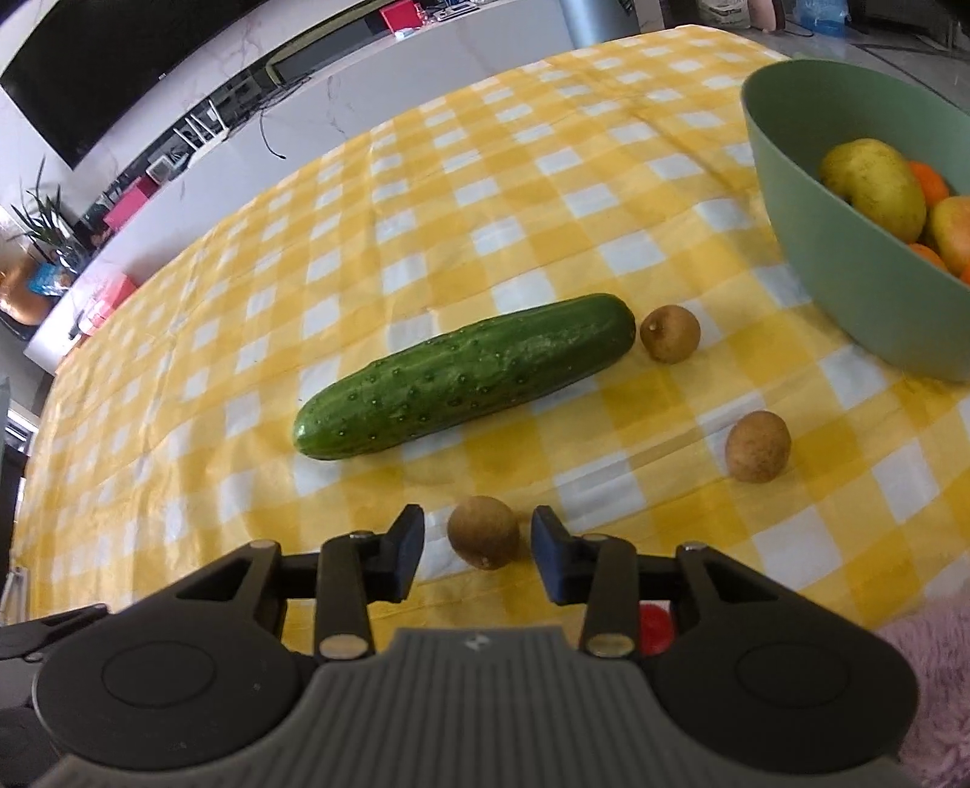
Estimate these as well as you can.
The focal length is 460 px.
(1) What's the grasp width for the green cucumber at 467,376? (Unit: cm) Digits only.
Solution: 3.7
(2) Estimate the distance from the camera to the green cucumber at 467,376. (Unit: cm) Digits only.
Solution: 17.4
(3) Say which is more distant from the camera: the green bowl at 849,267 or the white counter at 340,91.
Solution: white counter
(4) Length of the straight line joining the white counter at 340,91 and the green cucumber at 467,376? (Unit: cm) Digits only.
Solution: 156.1
